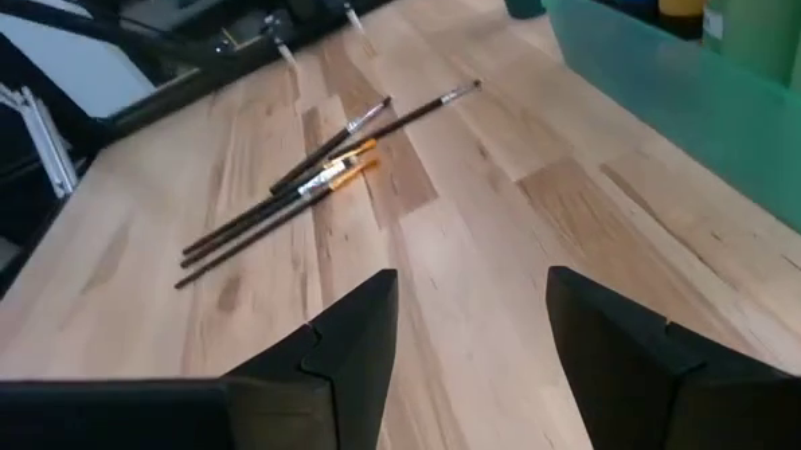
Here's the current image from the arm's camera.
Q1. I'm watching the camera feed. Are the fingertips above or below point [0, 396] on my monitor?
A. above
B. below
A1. A

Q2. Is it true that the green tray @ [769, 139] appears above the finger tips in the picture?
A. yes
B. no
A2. A

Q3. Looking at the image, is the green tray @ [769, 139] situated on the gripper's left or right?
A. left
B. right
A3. B

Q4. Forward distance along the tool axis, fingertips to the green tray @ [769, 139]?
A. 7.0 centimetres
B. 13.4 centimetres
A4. A

